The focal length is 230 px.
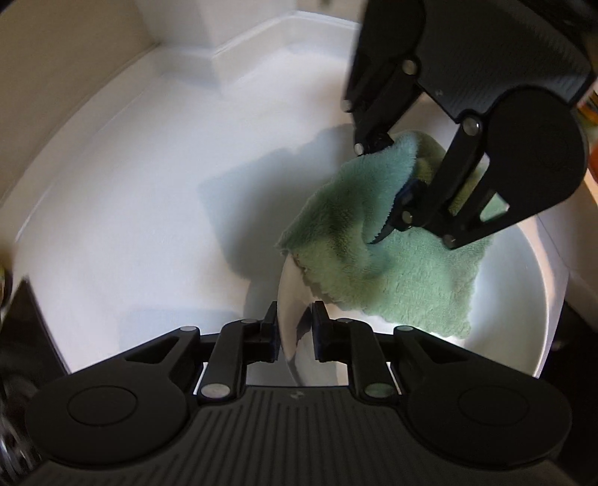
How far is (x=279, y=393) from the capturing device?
55 mm

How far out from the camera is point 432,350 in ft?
0.23

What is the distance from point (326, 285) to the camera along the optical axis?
5.75 inches

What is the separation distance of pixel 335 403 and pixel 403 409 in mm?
18

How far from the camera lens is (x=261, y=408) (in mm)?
49

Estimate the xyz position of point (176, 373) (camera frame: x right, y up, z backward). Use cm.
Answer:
(-3.9, -4.1, -5.9)

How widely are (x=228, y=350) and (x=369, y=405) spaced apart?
50 mm

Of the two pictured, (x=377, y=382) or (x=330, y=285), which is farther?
(x=330, y=285)

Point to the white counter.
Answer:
[149, 179]

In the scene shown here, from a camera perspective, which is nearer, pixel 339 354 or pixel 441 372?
pixel 441 372

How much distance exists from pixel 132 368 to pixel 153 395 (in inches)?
0.59

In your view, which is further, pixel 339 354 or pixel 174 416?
pixel 339 354

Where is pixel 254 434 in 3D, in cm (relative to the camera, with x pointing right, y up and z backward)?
(-1.0, -4.3, -3.9)

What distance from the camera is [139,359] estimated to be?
62mm

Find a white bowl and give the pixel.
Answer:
(523, 299)

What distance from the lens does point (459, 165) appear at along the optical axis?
77 mm

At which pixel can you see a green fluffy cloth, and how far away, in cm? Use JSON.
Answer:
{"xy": [373, 254], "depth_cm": 14.3}

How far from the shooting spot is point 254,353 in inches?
3.57

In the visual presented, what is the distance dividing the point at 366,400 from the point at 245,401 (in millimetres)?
32

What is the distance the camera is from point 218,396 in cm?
5.0
